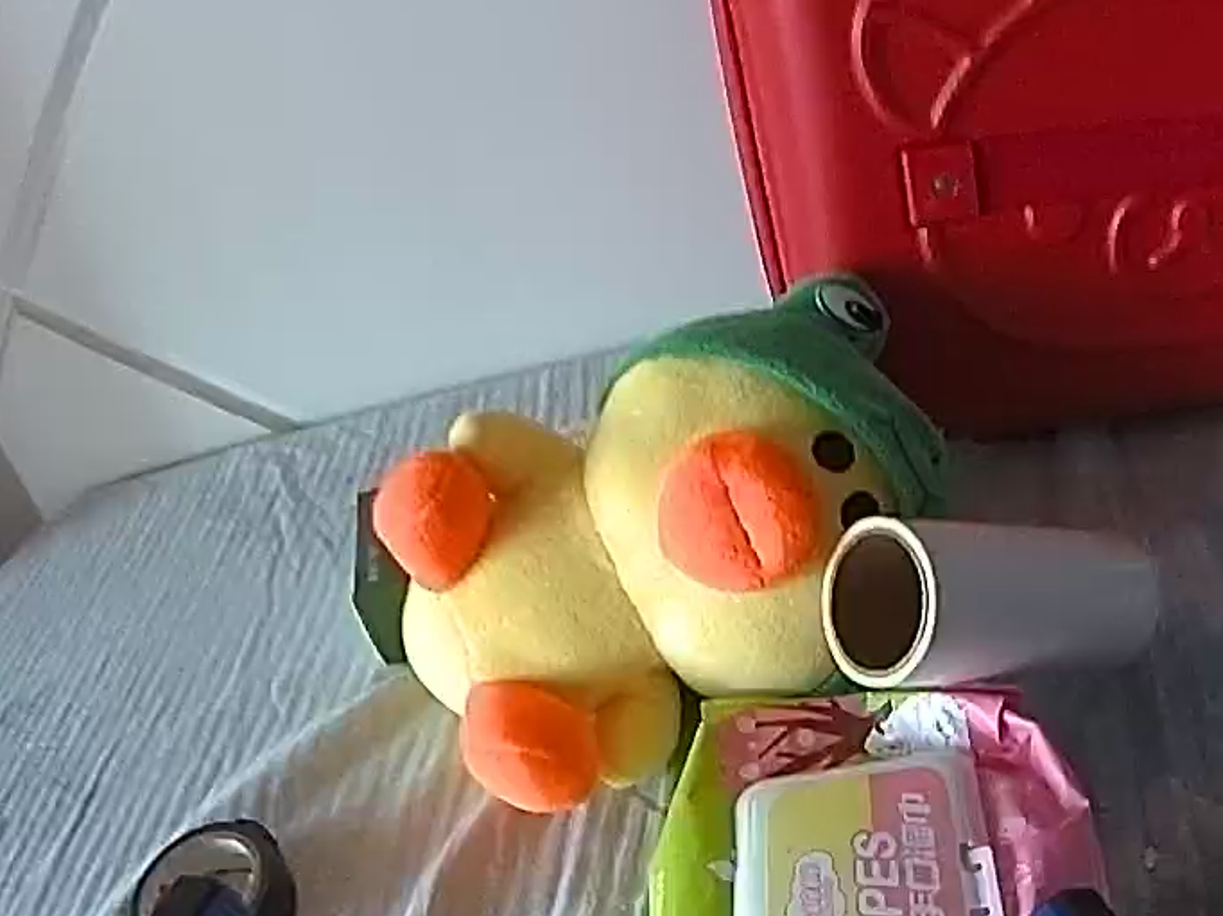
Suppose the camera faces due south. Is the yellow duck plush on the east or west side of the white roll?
East.
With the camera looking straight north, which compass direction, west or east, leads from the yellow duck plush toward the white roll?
East.
